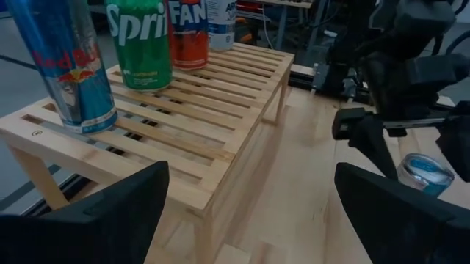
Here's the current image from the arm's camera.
- Suppose the slim can at 54,24 and the green aluminium can at 137,17 swapped spots. In the image, which side of the green aluminium can at 137,17 would the slim can at 54,24 then be on: right or left?
- right
- If the arm slides the green aluminium can at 137,17 to the left in the image, does that move it away from or toward the slim can at 54,24?
- toward
